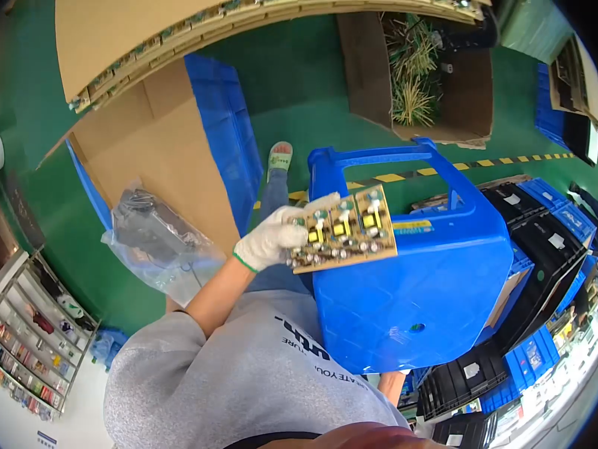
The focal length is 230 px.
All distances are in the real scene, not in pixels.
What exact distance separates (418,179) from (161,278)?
1.183 m

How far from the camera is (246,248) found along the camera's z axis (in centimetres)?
30.9

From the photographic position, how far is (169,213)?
1.657ft

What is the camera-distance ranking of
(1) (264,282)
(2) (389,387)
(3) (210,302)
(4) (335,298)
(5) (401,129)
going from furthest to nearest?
(5) (401,129) > (1) (264,282) > (2) (389,387) > (3) (210,302) > (4) (335,298)

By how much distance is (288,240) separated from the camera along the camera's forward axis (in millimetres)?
263

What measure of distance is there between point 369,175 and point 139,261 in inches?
38.87

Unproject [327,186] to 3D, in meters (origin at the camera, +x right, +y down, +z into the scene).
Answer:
(0.055, -0.072, 0.437)

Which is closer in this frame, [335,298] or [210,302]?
[335,298]

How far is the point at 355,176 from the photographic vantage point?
3.417ft

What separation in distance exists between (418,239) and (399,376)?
31.0cm

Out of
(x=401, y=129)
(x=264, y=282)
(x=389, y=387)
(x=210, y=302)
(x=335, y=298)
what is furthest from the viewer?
(x=401, y=129)

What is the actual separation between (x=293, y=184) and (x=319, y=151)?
0.361 metres

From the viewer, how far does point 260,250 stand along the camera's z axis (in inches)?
11.58

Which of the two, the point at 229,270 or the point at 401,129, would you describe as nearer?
the point at 229,270

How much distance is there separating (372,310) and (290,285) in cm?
24.8

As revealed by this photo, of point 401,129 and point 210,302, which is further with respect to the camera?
point 401,129

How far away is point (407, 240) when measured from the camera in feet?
0.816

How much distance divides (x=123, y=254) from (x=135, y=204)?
0.531ft

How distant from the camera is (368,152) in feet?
1.598

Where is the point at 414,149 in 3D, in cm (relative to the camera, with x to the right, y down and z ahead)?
(27.9, -17.7, 48.3)

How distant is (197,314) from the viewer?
30.5cm

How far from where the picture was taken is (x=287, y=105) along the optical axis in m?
0.838

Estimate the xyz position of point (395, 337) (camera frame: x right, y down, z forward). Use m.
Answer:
(0.150, 0.171, 0.301)
